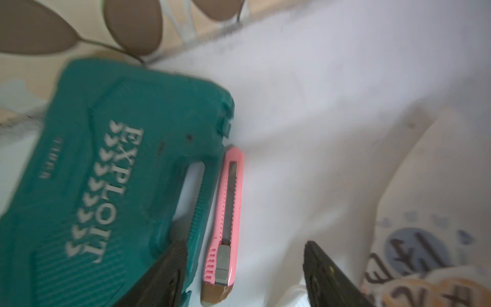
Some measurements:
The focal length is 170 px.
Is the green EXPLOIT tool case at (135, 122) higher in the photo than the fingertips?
Yes.

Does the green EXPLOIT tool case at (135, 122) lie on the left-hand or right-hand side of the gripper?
Should be left.

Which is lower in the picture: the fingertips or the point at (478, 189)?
The fingertips are lower in the picture.

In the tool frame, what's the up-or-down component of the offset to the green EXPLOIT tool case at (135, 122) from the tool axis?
3.7 centimeters up in the wrist view.

